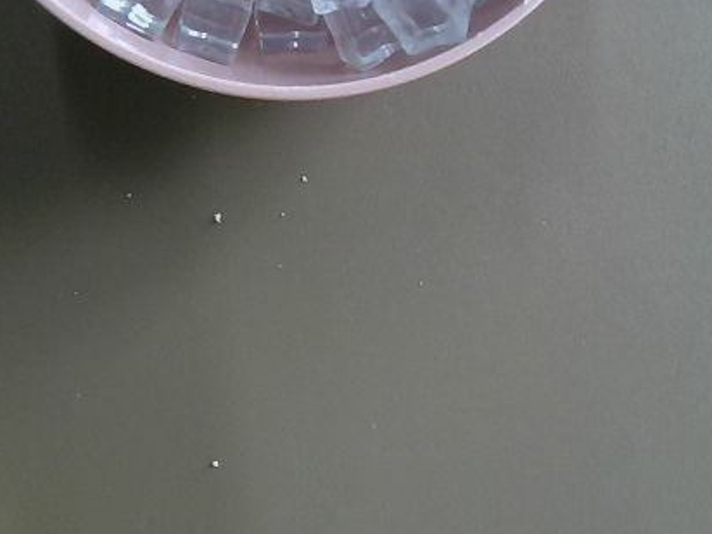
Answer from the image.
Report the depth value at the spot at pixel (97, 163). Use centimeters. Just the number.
31.4
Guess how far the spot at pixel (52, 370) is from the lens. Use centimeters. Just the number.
32.3
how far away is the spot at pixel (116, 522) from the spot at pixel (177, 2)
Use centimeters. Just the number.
20.9
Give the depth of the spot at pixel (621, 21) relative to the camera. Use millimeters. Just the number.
309
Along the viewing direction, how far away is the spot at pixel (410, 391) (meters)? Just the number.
0.325
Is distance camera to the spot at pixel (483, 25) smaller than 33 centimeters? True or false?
True
